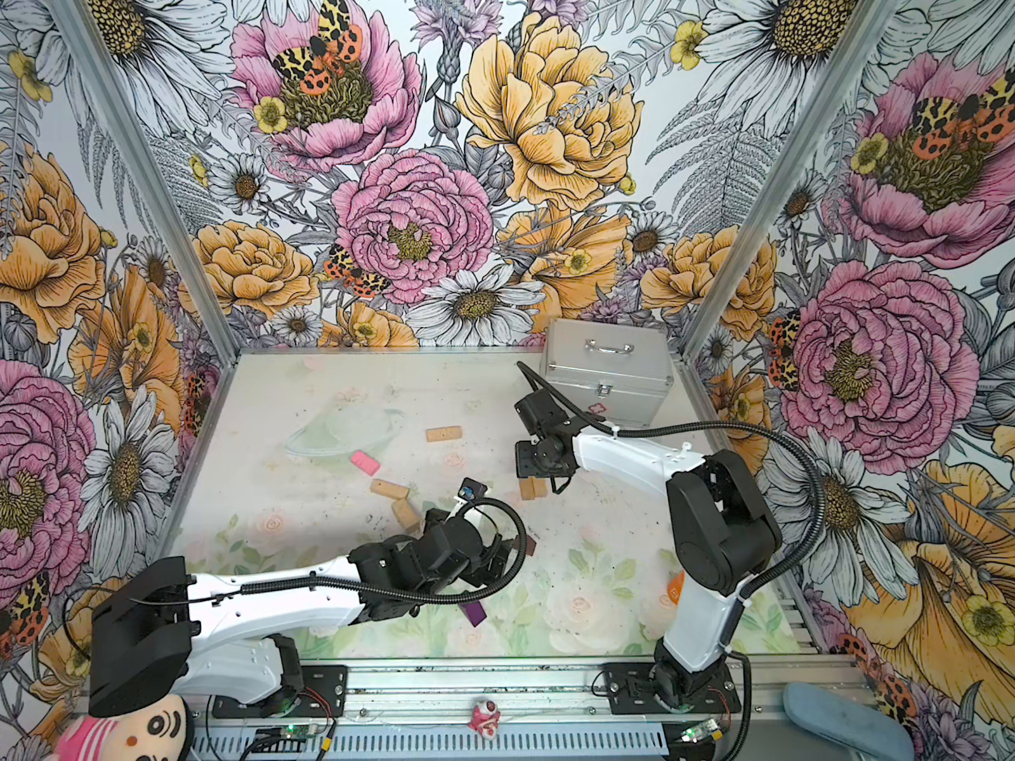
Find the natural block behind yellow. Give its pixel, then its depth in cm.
(439, 434), 105.9 cm
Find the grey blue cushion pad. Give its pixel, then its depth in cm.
(832, 716), 71.0 cm
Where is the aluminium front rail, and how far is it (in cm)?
(621, 702), 74.1 cm
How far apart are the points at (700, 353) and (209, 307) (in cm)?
122.4
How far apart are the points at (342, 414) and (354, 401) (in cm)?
4.3
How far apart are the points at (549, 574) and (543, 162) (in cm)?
77.0
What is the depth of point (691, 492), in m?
0.502
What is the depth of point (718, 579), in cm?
49.9
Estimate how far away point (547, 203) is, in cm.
97.6
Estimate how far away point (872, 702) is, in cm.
75.5
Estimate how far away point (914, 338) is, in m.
0.685
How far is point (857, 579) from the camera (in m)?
0.780
